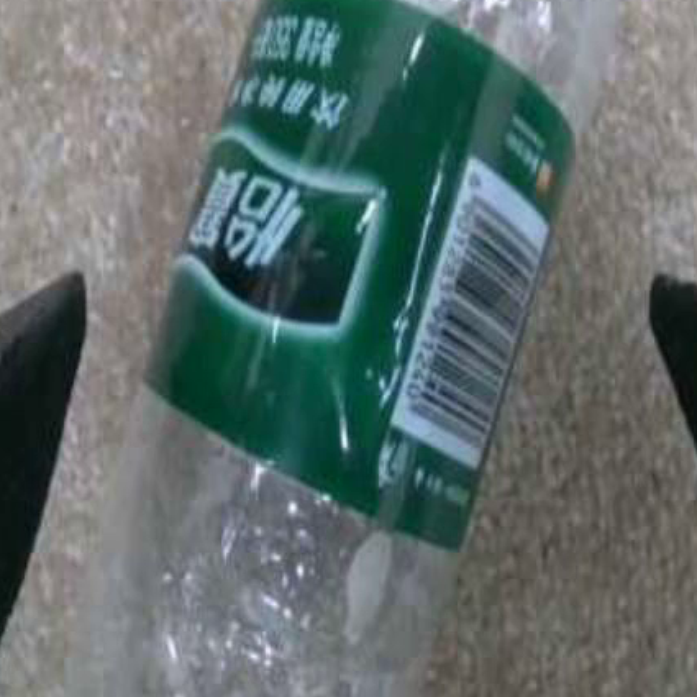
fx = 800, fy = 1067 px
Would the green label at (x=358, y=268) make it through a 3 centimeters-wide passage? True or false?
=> False.
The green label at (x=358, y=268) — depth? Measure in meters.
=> About 0.12 meters.
